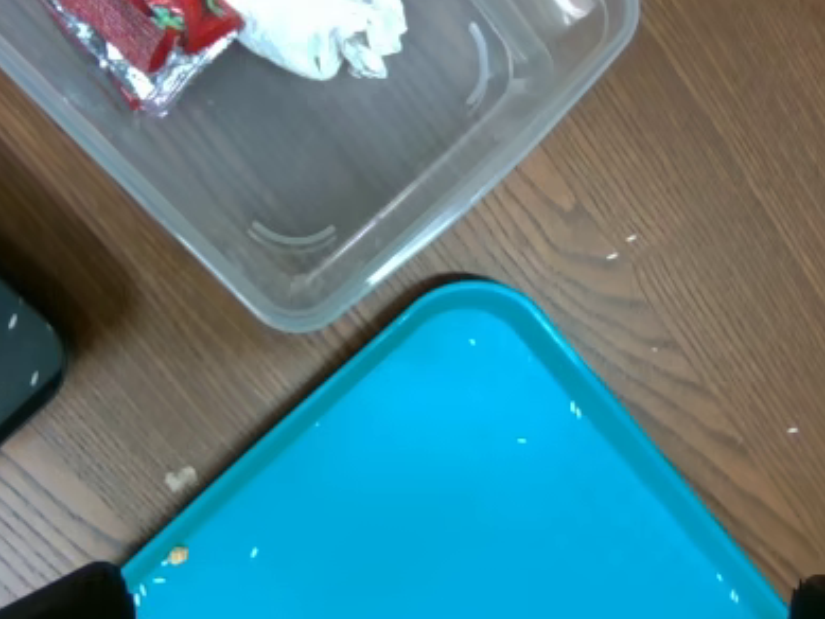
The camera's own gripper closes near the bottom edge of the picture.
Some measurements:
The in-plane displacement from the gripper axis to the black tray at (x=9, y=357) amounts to 19.8 centimeters left and 5.8 centimeters down.
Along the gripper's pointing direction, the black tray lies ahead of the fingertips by 19.7 centimeters.
